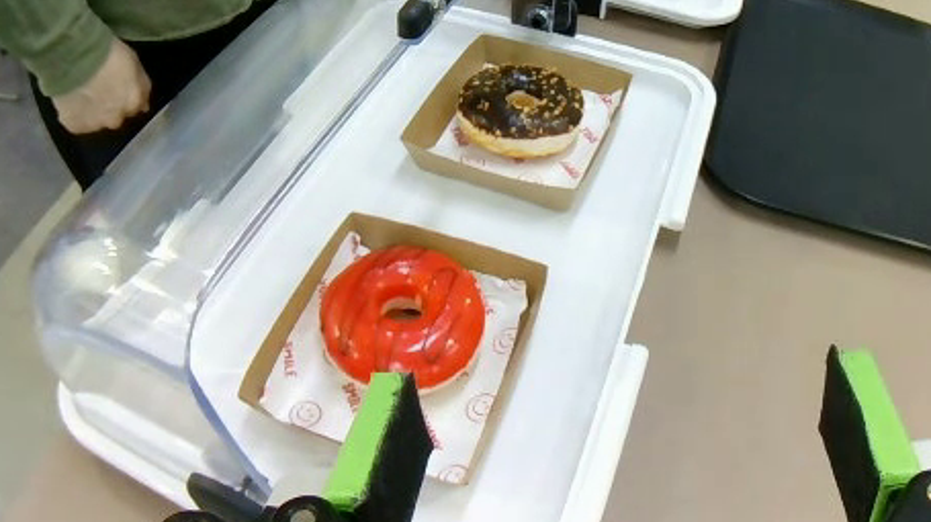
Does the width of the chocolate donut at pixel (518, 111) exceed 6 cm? yes
